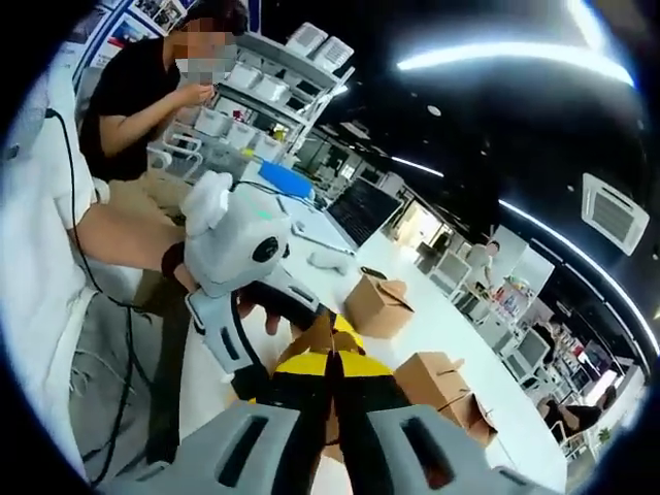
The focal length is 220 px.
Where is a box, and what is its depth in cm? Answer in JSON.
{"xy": [378, 309], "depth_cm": 36.8}
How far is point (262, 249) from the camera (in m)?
0.148
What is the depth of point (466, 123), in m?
2.226
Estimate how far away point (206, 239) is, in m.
0.132
